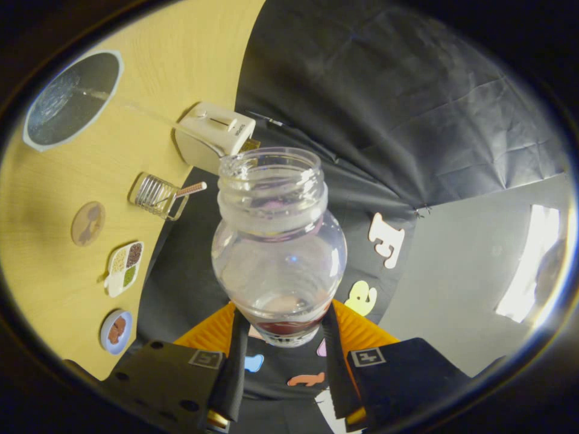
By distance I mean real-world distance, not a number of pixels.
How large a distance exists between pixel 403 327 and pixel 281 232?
4.865ft

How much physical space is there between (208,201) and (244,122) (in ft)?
1.535

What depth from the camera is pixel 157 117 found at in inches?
10.24

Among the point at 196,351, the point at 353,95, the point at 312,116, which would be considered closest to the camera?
the point at 196,351

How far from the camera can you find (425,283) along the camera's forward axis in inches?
41.65

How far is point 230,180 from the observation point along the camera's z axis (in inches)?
2.45

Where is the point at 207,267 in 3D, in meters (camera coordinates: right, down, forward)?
(-0.322, 0.227, 0.709)

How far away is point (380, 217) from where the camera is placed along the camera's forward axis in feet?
3.581

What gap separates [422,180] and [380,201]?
303 millimetres

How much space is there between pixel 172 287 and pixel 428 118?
1262 millimetres

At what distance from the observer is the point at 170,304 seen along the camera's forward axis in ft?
1.998

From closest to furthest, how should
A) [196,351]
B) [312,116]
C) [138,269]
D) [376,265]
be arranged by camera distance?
1. [196,351]
2. [138,269]
3. [312,116]
4. [376,265]

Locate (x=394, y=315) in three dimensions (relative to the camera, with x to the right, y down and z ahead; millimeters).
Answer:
(686, 728, 1007)

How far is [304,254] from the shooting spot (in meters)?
0.074

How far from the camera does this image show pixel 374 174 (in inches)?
41.25

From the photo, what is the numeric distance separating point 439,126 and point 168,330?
1.459 m

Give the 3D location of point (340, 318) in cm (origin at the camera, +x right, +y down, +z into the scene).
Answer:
(3.2, 7.1, 10.4)

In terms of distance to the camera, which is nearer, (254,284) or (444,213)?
(254,284)

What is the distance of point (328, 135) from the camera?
887 millimetres

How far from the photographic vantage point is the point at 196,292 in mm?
668

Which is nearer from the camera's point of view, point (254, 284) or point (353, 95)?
point (254, 284)

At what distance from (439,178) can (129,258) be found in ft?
4.486

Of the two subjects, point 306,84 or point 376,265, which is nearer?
point 306,84
